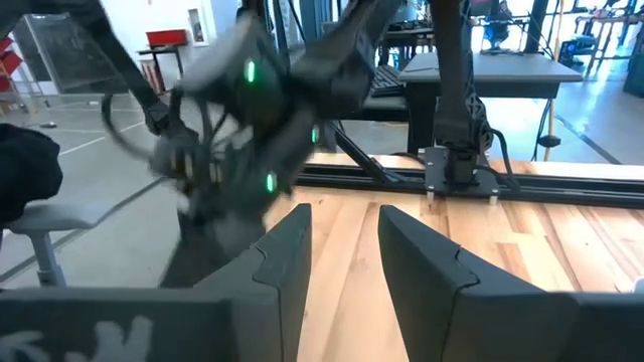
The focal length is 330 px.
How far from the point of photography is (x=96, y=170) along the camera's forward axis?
9.519 ft

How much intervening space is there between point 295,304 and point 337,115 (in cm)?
24.2

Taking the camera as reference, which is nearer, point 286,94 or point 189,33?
point 286,94

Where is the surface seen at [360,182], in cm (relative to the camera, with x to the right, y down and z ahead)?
(8.3, 0.0, 64.9)

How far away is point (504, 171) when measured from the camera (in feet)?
2.119

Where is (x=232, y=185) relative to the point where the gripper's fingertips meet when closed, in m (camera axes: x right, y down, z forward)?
(-0.080, -0.016, 0.152)

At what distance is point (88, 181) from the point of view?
269.1 cm

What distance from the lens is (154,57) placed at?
4.826 m

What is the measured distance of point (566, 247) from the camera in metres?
0.457

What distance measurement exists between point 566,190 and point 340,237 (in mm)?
412

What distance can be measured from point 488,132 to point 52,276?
1045mm

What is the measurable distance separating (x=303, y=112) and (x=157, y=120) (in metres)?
0.510

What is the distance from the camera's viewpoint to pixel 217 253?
265 millimetres

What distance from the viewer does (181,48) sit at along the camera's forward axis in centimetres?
488.4

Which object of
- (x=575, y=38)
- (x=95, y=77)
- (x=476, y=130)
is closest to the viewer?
(x=476, y=130)

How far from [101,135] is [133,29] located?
79.54 inches

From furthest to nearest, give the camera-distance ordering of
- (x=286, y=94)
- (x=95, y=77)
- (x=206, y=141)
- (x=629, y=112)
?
(x=95, y=77), (x=629, y=112), (x=286, y=94), (x=206, y=141)

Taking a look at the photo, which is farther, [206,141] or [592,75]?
[592,75]

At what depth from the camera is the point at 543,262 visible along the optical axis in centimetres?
43.4

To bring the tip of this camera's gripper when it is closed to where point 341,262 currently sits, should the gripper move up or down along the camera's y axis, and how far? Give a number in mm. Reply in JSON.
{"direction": "down", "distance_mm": 96}

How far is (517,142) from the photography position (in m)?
2.850

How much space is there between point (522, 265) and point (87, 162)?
144.27 inches

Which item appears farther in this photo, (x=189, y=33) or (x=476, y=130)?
(x=189, y=33)

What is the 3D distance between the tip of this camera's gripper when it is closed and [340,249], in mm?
390

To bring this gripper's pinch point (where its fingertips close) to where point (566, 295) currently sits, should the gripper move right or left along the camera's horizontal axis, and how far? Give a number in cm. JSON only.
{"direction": "right", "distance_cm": 1.8}

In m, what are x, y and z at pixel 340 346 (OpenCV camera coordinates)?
(0.023, 0.175, 0.346)

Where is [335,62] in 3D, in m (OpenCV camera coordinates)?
(0.014, -0.104, 0.283)
